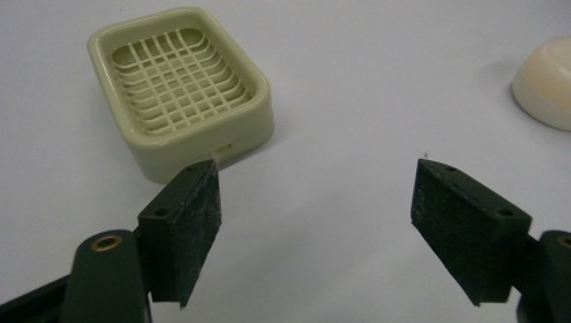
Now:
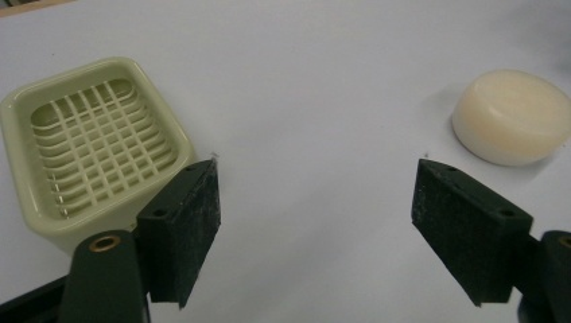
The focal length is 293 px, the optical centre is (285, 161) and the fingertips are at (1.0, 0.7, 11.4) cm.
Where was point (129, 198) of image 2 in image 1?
[205, 127]
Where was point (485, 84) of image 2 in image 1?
[555, 47]
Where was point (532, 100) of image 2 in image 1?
out of view
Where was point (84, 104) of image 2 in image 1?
[157, 49]
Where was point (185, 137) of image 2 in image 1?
[264, 80]
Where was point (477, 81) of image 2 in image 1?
[544, 46]
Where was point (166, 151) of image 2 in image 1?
[239, 92]
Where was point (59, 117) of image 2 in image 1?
[136, 59]
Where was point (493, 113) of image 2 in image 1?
[565, 73]
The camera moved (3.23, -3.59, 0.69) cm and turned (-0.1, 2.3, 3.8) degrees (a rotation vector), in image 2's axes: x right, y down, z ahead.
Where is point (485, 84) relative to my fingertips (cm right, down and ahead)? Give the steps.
Match in image 1: (555, 47)
Lens distortion: small
Without the rotation = (555, 47) rotated by (0.1, -2.3, -3.8) degrees = (526, 34)
Parallax in y = 34 - 84 = -50 px
Pixels from centre = 34 - 161 = -127 px
Depth = (focal length * move down - pixels from centre * move ahead) / parallax = (293 * (-3.59) - (-127) * 0.69) / (-50) = (-1051.87 - (-87.63)) / (-50) = -964.24 / (-50) = 19.3 cm
Right of the camera = (x - centre x) * depth / focal length = (485 - 285) * 19.3 / 293 = 13.2 cm
Down from the camera = (y - centre y) * depth / focal length = (84 - 161) * 19.3 / 293 = -5.1 cm
From the fingertips = (right, down, depth) - fingertips = (13.2, -5.1, 19.3) - (1.0, 0.7, 11.4) = (12.2, -5.8, 7.9) cm
Between the fingers? no
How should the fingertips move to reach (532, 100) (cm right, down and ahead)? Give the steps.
Match in image 1: out of view, so can't triangulate
Depth ~ 18.6 cm
Right of the camera ~ 15.8 cm
Down from the camera ~ -4.0 cm
From the fingertips = (right, down, depth) - fingertips = (15.8, -4.0, 18.6) - (1.0, 0.7, 11.4) = (14.8, -4.7, 7.2) cm
Between the fingers? no
